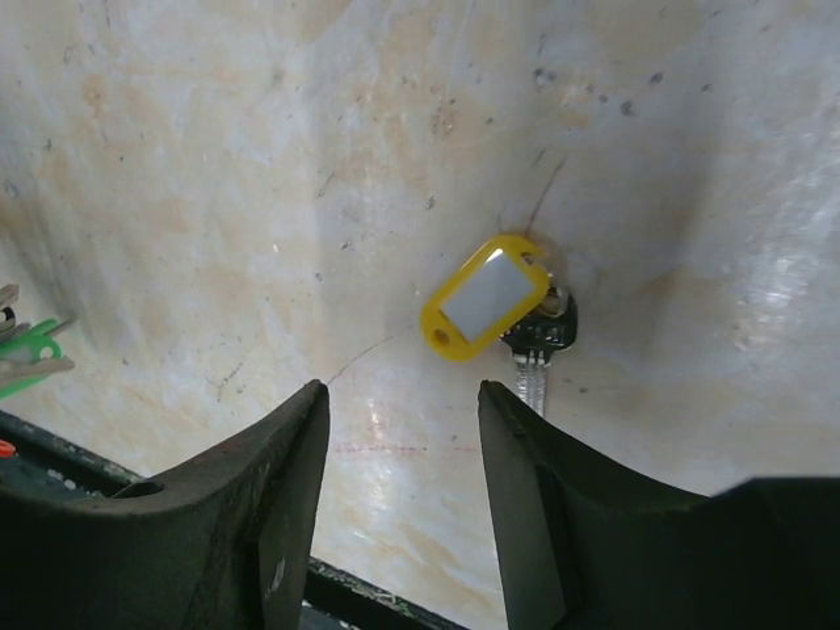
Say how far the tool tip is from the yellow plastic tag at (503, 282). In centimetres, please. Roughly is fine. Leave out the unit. 4
